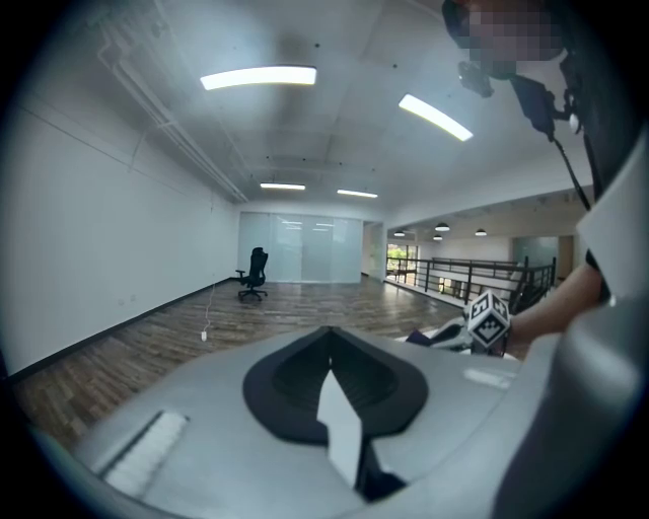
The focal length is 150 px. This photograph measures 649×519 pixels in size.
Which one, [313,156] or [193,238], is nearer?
[193,238]

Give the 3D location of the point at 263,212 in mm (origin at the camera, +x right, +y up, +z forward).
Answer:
(-1818, 1278, 4406)

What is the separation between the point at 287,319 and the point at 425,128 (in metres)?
4.138

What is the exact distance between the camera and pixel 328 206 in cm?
472.7

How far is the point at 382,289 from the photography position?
13.627 feet

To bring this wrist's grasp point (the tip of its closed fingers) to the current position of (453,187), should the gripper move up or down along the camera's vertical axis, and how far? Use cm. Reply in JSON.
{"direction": "up", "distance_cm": 146.5}

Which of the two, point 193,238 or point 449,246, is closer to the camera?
point 193,238

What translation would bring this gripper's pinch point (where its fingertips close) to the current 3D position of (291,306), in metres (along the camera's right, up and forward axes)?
(-0.588, -0.917, 2.607)

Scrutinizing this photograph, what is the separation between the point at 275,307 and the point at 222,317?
2.989 feet

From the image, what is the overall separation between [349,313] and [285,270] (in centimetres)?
262.2

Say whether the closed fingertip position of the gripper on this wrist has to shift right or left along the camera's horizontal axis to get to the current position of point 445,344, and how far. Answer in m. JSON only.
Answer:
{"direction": "right", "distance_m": 0.268}

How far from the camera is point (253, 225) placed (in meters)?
4.372

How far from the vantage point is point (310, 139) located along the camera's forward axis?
2.810 meters

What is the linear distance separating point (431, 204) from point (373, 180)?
1838mm

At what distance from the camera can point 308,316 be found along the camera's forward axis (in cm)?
234.3

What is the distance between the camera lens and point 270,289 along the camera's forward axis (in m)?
3.675

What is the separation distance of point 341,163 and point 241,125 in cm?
251.1

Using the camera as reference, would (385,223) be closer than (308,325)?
No

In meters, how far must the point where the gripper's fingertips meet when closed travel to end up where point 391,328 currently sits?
2.314

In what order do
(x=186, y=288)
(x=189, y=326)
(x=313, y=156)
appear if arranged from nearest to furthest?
(x=189, y=326) < (x=186, y=288) < (x=313, y=156)

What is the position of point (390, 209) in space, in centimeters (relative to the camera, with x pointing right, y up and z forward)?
(231.0, 153.2, 485.6)

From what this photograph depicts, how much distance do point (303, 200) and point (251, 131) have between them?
246.1 cm

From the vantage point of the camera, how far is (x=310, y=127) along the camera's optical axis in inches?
96.54

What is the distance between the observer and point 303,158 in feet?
11.545

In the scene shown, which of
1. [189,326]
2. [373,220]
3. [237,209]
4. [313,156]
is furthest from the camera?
[373,220]

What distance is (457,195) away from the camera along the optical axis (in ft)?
7.933

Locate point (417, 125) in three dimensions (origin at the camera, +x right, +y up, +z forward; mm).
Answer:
(1724, 2366, 2038)
